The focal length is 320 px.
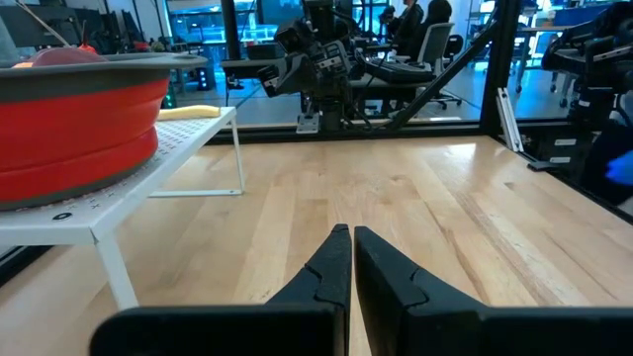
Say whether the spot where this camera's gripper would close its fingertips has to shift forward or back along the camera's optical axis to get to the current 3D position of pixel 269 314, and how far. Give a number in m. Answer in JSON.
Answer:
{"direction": "back", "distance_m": 0.074}

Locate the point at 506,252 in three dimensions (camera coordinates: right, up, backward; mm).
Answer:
(207, -79, -350)

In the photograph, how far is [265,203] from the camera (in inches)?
18.86

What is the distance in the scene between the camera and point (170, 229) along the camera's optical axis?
1.392 ft

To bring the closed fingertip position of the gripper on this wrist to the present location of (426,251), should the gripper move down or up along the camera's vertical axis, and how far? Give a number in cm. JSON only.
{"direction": "down", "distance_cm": 6.0}

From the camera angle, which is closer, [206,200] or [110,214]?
[110,214]

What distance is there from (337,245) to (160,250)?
36.0cm

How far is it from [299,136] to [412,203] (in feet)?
1.184

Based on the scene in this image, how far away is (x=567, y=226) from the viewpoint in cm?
38.7

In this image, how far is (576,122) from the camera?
71.5 cm

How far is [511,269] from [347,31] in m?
0.538

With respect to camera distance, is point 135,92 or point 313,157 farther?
point 313,157

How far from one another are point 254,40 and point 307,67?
2.331 ft

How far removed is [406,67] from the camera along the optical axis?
1.114 m

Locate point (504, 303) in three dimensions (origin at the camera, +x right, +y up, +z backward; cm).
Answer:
(16.7, -11.0, -28.5)

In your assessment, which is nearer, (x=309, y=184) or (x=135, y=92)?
(x=135, y=92)

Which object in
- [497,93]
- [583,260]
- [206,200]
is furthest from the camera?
[497,93]

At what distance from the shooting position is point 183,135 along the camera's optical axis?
0.335 metres

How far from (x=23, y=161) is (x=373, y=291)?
0.210 metres

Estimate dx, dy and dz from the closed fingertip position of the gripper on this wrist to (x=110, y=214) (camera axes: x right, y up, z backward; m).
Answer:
(-0.137, -0.001, -0.083)

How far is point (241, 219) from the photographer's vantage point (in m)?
0.443

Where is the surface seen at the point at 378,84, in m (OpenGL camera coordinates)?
(0.199, 0.325, -1.075)

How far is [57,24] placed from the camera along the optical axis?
12.884 feet

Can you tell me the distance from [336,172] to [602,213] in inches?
14.86

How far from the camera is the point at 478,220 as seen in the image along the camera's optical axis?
41.0 cm

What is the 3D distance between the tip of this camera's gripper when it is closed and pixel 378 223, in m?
0.314

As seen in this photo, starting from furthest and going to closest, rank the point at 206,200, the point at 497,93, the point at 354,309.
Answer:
the point at 497,93 > the point at 206,200 > the point at 354,309
